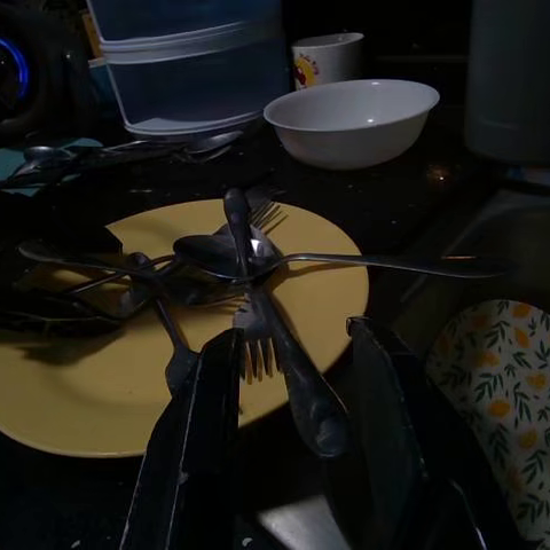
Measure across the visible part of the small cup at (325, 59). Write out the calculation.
Actual size ≈ 7.5 cm
Edges: (294, 64), (360, 55)
Size in the image = sqrt((360 - 294)^2 + (64 - 55)^2) = 67 px
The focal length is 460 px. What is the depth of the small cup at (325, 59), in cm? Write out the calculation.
Distance from the camera = focal length * actual size / size in the image = 460 * 7.5 / 67 = 51.5 cm
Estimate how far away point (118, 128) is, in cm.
60.7
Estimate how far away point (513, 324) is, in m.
0.39
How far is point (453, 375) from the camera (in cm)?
36.3
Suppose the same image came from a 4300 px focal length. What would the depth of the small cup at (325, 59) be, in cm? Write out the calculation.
Distance from the camera = focal length * actual size / size in the image = 4300 * 7.5 / 67 = 481.3 cm
